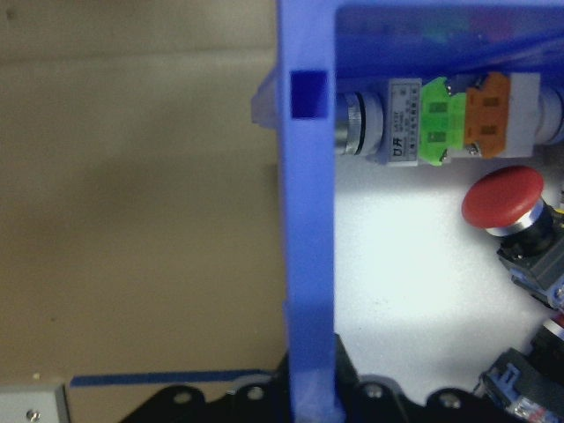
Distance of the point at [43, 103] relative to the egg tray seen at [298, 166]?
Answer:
I can't see the egg tray here.
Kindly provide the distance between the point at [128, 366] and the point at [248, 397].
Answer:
Between the point at [128, 366] and the point at [248, 397], the distance is 24.0 cm.
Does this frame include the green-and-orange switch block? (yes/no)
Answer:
Yes
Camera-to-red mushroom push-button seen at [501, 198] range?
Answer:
From where the picture was taken, the red mushroom push-button seen at [501, 198] is about 25.1 cm away.
